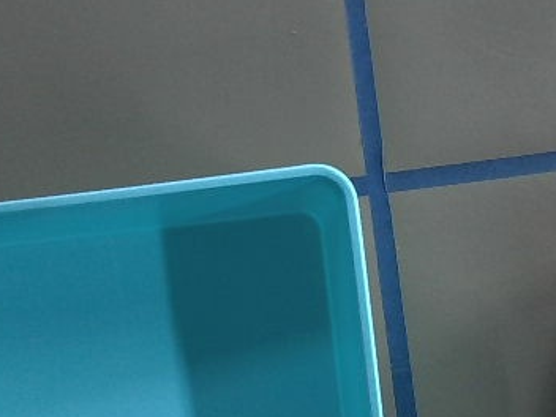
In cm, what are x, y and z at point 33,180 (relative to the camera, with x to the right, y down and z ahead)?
(-12.0, -1.3, 37.0)

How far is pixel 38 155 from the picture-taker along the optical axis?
371mm

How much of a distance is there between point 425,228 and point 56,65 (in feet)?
0.655

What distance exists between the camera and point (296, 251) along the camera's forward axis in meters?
0.363

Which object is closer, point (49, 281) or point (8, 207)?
point (8, 207)

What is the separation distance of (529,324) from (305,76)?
167mm

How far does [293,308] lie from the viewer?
1.187ft

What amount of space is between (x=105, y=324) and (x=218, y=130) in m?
0.111

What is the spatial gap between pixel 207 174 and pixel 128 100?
0.053 m

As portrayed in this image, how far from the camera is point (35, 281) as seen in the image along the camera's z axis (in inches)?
14.39

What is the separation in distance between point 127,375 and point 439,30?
9.08 inches

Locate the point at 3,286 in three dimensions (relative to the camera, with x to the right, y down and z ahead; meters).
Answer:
(-0.135, 0.039, 0.366)

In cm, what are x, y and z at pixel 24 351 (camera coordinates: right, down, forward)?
(-12.5, 7.1, 36.4)

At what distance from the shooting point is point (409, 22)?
37.1 centimetres

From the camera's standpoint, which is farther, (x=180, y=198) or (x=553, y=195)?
(x=553, y=195)

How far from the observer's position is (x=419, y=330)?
36.2 centimetres

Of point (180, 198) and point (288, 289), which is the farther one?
point (288, 289)

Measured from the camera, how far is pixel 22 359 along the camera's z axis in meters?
0.363

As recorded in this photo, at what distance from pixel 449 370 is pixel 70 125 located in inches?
8.83

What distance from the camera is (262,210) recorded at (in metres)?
0.350

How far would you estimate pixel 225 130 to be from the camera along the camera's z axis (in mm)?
370
